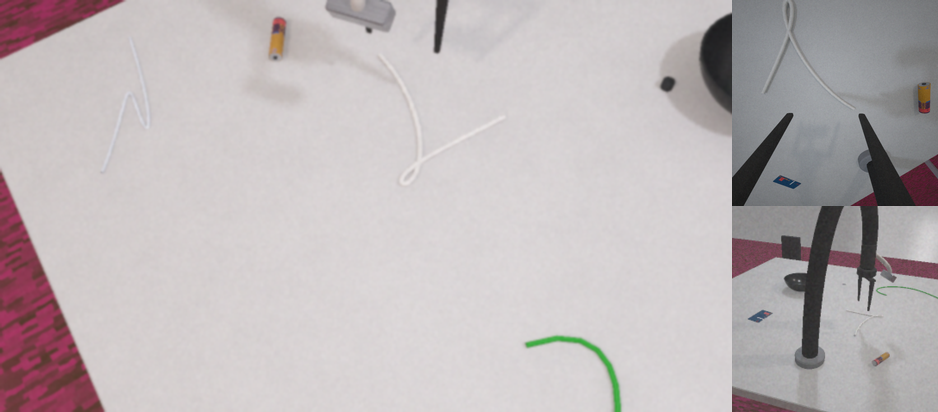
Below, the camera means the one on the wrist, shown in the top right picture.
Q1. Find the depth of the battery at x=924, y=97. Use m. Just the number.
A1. 0.195

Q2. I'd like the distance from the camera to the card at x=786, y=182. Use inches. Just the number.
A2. 14.3

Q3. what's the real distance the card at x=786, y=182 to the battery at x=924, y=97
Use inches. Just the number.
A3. 19.1

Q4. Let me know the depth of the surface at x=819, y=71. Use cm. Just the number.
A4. 18.5

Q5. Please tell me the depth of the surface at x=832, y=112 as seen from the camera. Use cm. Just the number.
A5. 22.7

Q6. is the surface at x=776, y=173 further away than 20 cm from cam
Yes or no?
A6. yes

